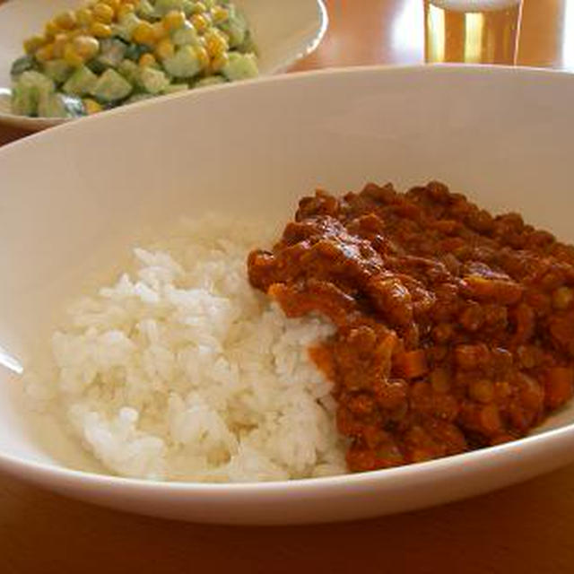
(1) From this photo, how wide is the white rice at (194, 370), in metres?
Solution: 0.095 m
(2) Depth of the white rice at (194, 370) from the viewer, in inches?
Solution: 17.1 in
